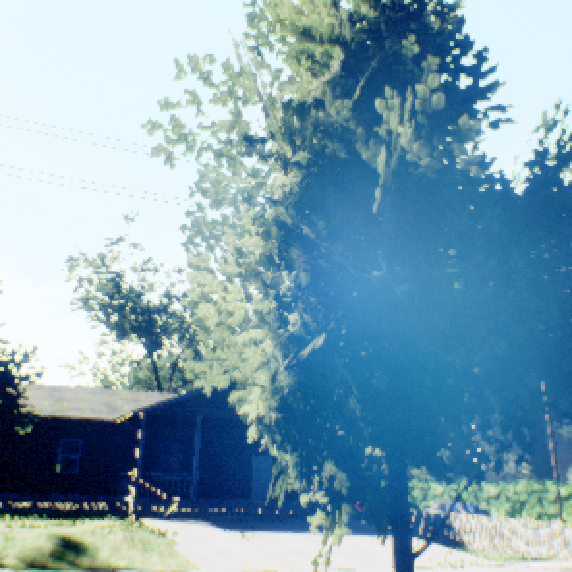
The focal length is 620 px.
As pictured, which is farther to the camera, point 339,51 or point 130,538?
point 130,538

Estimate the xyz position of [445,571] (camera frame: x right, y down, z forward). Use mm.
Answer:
(4518, 8010, 18281)

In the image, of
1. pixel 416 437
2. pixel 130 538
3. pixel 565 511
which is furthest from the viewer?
pixel 565 511

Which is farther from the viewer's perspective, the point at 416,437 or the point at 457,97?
the point at 457,97

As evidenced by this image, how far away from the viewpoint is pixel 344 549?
70.8 feet

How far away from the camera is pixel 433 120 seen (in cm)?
526

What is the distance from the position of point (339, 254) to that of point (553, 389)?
6.58 feet

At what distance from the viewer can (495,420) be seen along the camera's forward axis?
5846 mm

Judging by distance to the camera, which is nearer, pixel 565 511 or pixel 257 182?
pixel 257 182

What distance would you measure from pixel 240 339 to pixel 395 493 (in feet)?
5.45

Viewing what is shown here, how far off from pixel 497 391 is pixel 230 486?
2992cm

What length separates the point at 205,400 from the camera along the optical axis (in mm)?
28626

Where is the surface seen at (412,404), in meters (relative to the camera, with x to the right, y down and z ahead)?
(0.96, 0.88, 4.78)

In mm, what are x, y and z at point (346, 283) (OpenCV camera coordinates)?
(450, -40, 4607)

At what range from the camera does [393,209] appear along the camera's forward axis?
476 cm

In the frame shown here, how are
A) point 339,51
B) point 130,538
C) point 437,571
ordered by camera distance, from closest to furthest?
point 339,51 < point 437,571 < point 130,538

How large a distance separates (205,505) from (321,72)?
24849 millimetres

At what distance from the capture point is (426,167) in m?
4.26

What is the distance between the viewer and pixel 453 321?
4.45m

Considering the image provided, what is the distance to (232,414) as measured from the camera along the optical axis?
2898 centimetres

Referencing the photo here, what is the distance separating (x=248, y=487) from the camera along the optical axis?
33.4 metres

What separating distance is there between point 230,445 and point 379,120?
100 ft

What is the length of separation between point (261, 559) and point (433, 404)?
53.7ft
